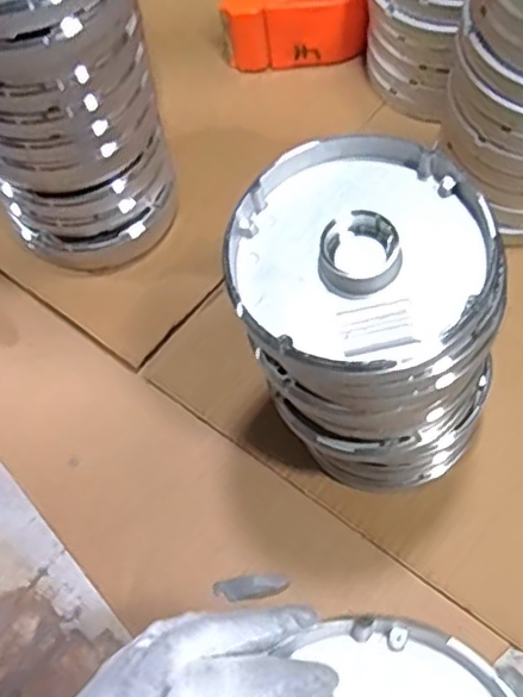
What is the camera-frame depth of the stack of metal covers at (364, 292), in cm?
46.2
